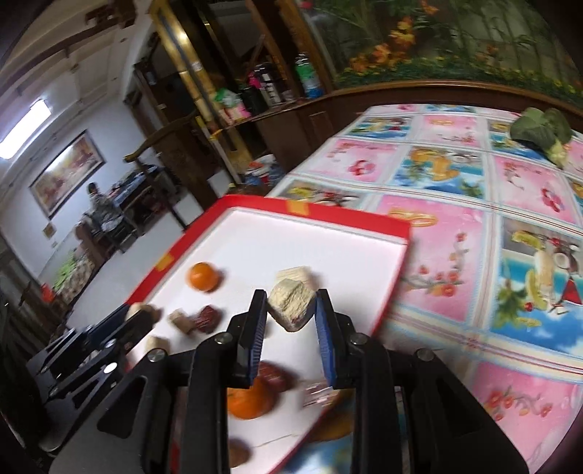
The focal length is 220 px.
Question: Point column 151, row 360 to the angular cream-coloured chunk at column 290, row 305, how far?
Answer: As the crow flies, point column 151, row 360 to the angular cream-coloured chunk at column 290, row 305 is 7 centimeters.

Question: Depth of the angular cream-coloured chunk at column 290, row 305 from the viewer?
Answer: The scene depth at the angular cream-coloured chunk at column 290, row 305 is 11 centimeters.

Question: If you measured straight from point column 137, row 259 to point column 281, row 174 with a ruler, what would you get?
Answer: The actual distance between point column 137, row 259 and point column 281, row 174 is close to 227 centimeters.

Question: How far is it from point column 171, row 284 over to point column 430, row 133?
Answer: The vector from point column 171, row 284 to point column 430, row 133 has a length of 48 centimeters.

Question: Checking: how far is point column 153, row 239 from my camera right now?
Answer: The z-distance from the camera to point column 153, row 239 is 266 centimeters.

Question: Can you tell how far point column 349, row 260 is from the camera?
Answer: Measured from the camera, point column 349, row 260 is 19 centimeters away.

